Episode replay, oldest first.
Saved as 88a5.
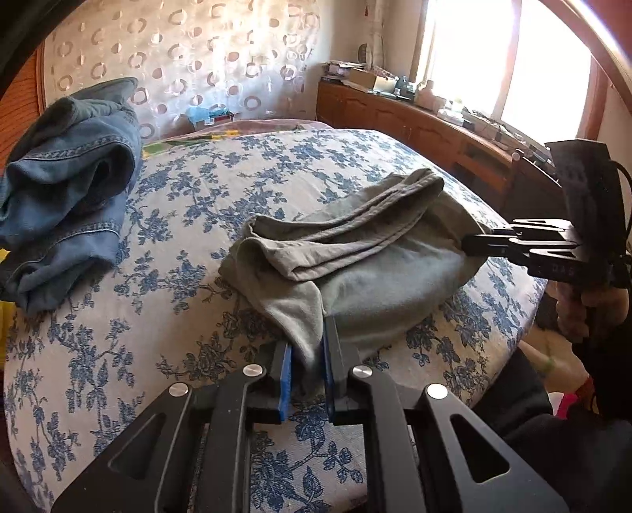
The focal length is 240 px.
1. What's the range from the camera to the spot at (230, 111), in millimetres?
1609 mm
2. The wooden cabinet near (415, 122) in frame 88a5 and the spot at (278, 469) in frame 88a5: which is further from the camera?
the wooden cabinet near (415, 122) in frame 88a5
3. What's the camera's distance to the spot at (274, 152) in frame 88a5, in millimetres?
329 mm
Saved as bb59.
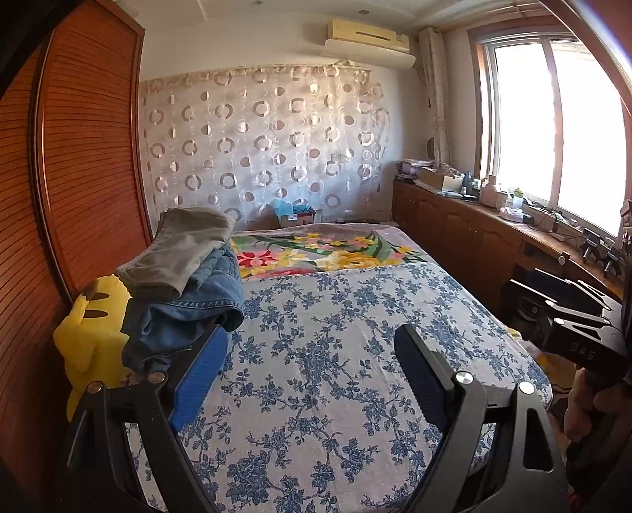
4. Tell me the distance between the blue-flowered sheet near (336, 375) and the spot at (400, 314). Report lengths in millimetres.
179 mm
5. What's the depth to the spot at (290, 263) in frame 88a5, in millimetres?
120 mm
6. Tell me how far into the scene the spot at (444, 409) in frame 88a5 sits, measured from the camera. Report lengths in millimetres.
53 mm
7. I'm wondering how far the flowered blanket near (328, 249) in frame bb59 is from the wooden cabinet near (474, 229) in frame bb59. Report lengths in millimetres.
1004 mm
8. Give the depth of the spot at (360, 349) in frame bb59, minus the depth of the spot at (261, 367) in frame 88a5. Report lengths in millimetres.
266 mm
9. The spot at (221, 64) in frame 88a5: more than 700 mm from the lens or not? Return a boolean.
true
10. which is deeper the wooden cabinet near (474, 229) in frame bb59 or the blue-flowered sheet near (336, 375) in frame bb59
the wooden cabinet
